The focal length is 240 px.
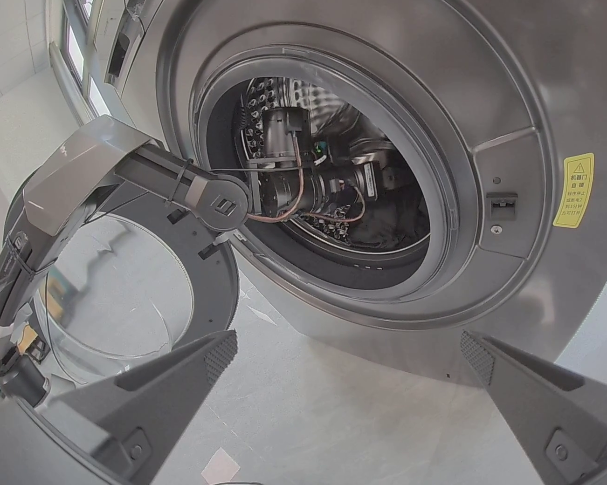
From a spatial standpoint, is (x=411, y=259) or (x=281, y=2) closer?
(x=281, y=2)

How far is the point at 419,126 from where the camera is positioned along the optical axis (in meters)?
0.125

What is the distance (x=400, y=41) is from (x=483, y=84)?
50mm

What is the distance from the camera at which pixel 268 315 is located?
32.98 inches

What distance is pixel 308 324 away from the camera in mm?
574

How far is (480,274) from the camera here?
181 mm

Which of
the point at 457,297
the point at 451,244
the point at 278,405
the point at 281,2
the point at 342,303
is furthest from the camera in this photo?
the point at 278,405

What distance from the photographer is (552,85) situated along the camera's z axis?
2.39 inches

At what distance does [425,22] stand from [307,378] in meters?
0.696

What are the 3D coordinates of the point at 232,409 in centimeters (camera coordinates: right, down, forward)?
(-21.2, 47.2, 62.0)

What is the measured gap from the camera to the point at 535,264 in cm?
13.5

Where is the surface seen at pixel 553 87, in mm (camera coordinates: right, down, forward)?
(116, -70, 61)

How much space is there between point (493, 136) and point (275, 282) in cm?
41.8

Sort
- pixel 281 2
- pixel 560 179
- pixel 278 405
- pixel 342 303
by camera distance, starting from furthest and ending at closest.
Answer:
pixel 278 405, pixel 342 303, pixel 281 2, pixel 560 179

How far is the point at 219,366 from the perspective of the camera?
9.6 cm

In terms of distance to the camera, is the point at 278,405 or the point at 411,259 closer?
the point at 411,259

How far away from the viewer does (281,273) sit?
43.4cm

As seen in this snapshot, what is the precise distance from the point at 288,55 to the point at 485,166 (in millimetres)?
150

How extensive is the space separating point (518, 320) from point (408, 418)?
365mm

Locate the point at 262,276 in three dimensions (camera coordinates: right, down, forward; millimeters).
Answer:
(-81, 68, 480)

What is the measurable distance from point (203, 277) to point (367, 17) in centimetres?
41.1

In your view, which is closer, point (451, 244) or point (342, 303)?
point (451, 244)

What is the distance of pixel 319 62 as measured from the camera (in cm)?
12.9
